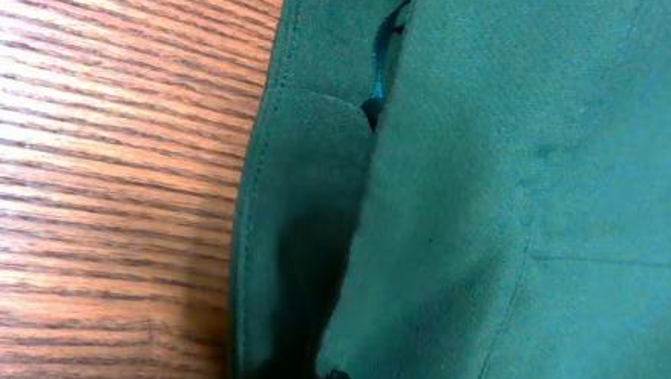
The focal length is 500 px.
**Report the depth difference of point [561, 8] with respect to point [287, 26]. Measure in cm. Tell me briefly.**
It's 2.2 centimeters farther away.

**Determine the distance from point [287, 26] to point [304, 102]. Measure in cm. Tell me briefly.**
Around 1.5 centimeters, point to point.

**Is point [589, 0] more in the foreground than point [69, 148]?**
no

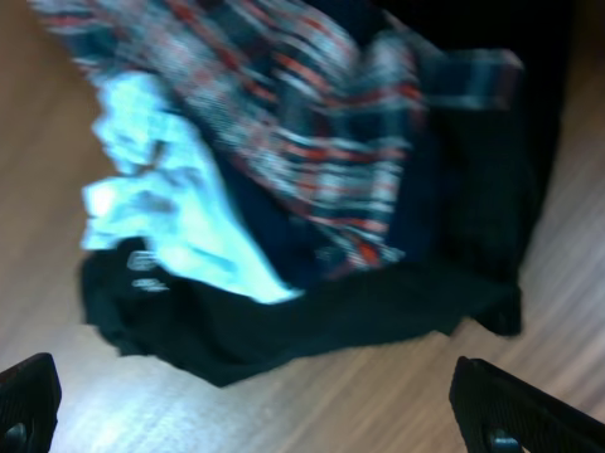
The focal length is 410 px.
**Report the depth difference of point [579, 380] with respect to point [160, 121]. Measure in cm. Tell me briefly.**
It's 6.1 centimeters farther away.

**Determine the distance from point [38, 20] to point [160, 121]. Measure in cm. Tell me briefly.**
Around 28.6 centimeters, point to point.

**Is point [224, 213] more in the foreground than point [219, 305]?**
yes

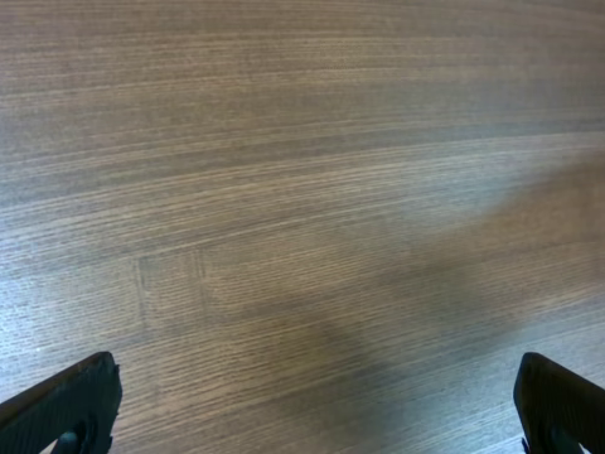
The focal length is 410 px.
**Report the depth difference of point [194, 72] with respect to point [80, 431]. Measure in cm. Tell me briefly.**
It's 19.5 centimeters farther away.

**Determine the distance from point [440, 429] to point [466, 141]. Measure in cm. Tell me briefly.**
Around 22.2 centimeters, point to point.

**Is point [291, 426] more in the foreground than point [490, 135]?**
yes

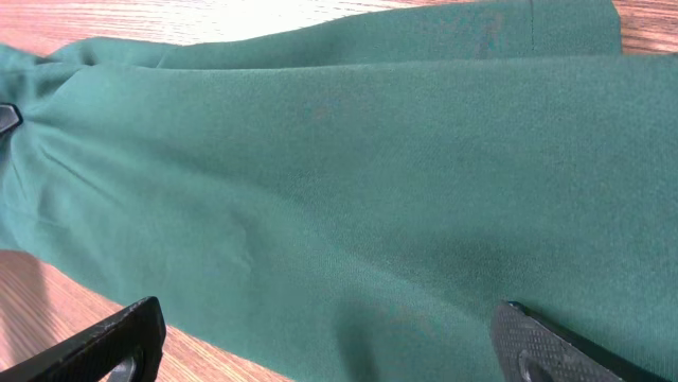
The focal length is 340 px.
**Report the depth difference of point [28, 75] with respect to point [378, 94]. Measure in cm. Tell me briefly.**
It's 11.9 centimeters farther away.

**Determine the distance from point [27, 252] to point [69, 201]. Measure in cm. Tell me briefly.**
Around 8.2 centimeters, point to point.

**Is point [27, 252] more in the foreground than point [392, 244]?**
no

